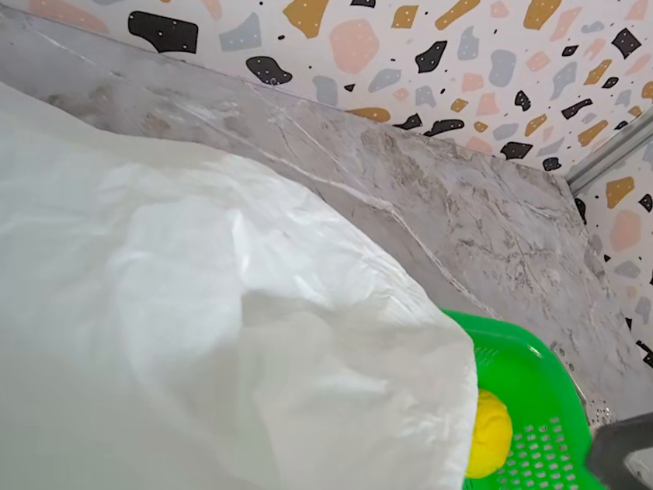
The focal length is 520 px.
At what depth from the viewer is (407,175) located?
0.596 m

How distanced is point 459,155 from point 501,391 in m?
0.339

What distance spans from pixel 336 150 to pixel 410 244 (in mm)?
117

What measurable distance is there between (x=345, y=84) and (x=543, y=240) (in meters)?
0.331

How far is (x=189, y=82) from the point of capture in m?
0.490

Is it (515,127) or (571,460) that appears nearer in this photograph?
(571,460)

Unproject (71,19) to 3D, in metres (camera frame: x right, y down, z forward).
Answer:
(-0.199, -0.167, 0.475)

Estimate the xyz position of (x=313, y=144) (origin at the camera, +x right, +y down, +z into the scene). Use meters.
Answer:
(-0.008, -0.090, 0.535)

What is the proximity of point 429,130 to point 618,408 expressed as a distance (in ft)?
1.347

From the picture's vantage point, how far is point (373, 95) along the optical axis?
0.616 meters

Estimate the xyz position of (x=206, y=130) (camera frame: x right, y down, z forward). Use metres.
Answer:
(-0.097, -0.087, 0.471)

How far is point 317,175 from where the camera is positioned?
1.696 feet

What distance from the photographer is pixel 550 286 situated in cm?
64.2

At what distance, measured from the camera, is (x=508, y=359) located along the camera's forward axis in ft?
1.347

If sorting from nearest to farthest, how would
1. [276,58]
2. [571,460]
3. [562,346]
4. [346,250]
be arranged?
1. [346,250]
2. [571,460]
3. [276,58]
4. [562,346]

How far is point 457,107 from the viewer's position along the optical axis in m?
0.663

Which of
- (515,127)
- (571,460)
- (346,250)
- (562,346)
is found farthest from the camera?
(515,127)

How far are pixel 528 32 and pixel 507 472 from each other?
447mm

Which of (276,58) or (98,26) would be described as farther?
(276,58)

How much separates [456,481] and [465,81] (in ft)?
1.894

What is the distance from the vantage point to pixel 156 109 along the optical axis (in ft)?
1.499

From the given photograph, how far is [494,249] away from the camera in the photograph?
2.018 feet
